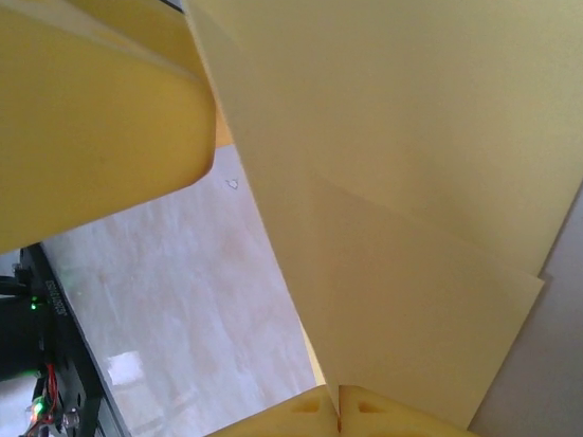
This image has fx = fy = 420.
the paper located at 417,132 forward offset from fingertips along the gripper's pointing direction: 2.0 centimeters
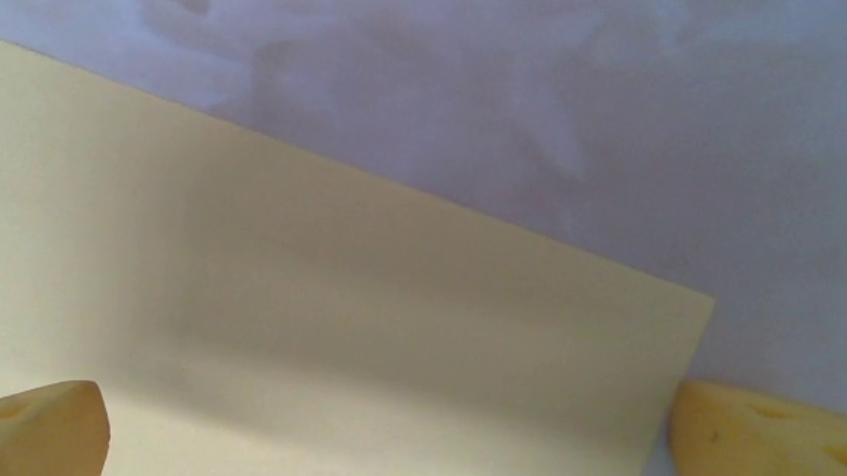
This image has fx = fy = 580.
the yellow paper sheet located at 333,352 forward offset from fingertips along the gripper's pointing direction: 1.2 centimeters
